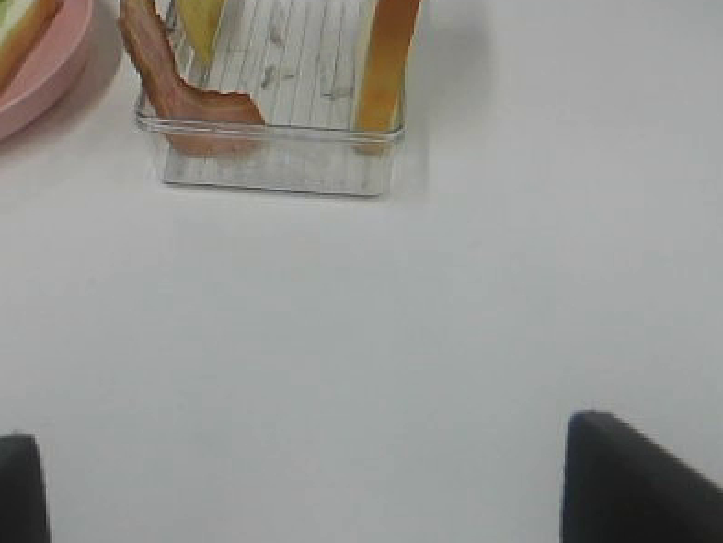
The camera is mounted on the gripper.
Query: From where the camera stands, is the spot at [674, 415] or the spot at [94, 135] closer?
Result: The spot at [674, 415]
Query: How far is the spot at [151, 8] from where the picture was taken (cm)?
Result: 44.7 centimeters
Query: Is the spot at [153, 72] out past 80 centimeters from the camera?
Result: No
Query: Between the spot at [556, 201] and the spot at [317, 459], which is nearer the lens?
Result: The spot at [317, 459]
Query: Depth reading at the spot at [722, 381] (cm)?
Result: 41.8 centimeters
